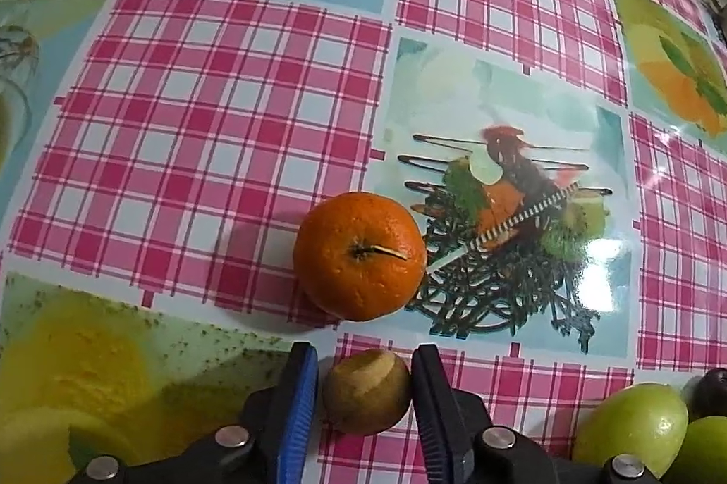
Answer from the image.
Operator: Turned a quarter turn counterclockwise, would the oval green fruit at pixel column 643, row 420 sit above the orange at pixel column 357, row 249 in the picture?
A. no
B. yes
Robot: B
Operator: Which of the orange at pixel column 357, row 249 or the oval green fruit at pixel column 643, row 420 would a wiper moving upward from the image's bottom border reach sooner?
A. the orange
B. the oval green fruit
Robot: B
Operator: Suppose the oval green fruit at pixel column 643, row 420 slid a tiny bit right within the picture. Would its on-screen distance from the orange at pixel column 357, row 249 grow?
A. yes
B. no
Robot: A
